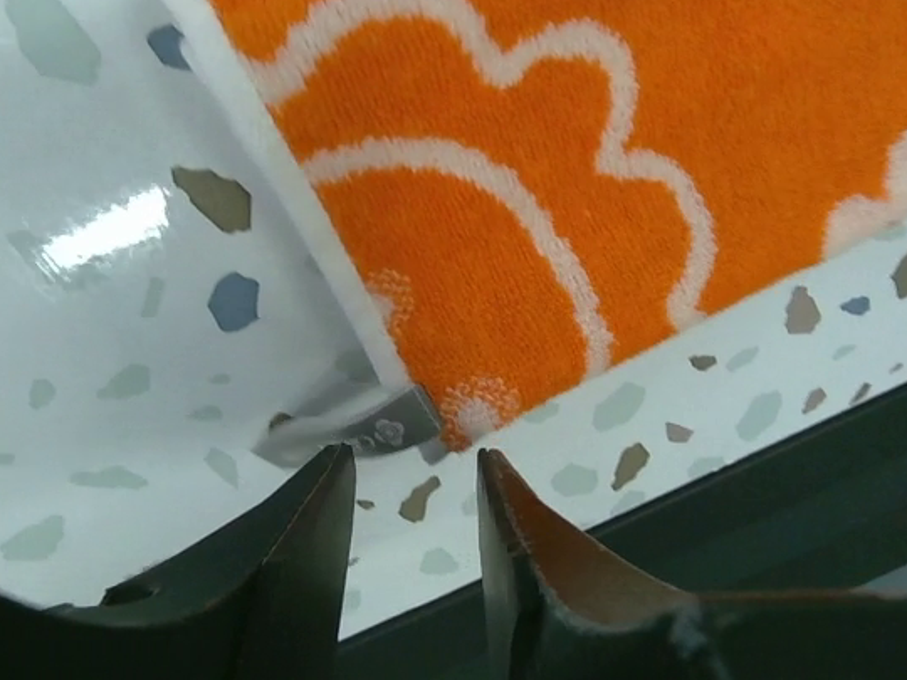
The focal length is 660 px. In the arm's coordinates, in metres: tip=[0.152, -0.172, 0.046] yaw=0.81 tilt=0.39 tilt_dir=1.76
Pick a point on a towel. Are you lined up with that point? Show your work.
Towel: at (541, 151)
Where the gripper would land: (408, 444)
Gap right in the image ~ 0.032 m
Gap up in the image ~ 0.062 m
Image right, in the arm's axes = (cos(yaw), sin(yaw)) = (cos(0.81), sin(0.81)) = (0.689, 0.724)
Image up, in the arm's axes = (-sin(yaw), cos(yaw)) = (-0.724, 0.689)
Move = gap right * image right + gap up * image up = 0.032 * (0.689, 0.724) + 0.062 * (-0.724, 0.689) = (-0.023, 0.066) m
Goal = tip + move = (0.152, -0.172) + (-0.023, 0.066) = (0.129, -0.106) m
Distance to move = sqrt((-0.023)**2 + 0.066**2) = 0.070 m
Lined up (within 0.02 m)? 0.070 >= 0.02, so no
